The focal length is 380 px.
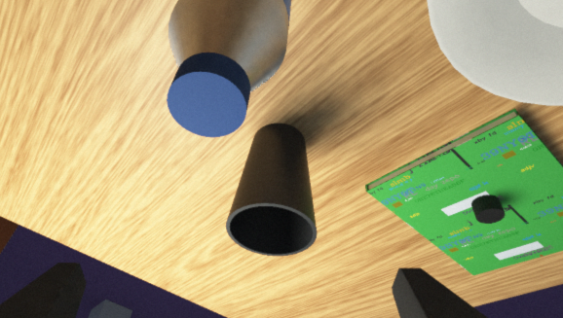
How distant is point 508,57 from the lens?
0.930 feet

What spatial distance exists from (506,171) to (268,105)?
21.4 cm

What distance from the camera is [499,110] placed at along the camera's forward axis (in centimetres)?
33.1

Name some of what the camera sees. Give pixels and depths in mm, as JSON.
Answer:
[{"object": "cup", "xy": [277, 187], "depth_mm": 283}, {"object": "bottle", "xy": [230, 30], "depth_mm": 148}, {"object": "book", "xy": [505, 174], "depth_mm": 367}, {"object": "cap", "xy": [487, 209], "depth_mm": 376}]

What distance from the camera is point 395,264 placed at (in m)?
0.500

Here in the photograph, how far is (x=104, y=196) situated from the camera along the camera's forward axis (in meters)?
0.442

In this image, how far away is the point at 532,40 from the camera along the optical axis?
0.920ft

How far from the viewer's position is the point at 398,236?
1.505 feet

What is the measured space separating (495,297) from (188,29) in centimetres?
54.7

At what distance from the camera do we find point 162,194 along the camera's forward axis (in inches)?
17.02

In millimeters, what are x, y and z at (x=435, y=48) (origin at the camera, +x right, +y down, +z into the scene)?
(107, -79, 295)

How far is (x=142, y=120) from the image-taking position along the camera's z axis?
1.160ft

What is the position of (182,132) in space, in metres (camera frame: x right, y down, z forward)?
(-0.097, -0.025, 0.363)
